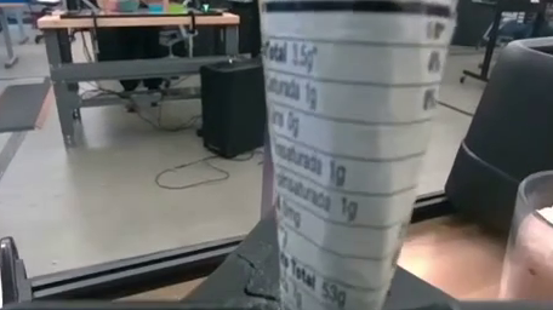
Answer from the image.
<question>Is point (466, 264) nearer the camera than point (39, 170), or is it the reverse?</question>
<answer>point (466, 264)</answer>
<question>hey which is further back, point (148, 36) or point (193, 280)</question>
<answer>point (148, 36)</answer>
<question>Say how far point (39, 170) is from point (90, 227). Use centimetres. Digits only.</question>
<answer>74</answer>
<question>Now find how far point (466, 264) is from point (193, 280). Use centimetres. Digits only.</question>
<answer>24</answer>
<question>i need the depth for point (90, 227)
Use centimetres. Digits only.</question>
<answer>177</answer>
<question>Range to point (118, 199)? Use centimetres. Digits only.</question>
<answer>200</answer>
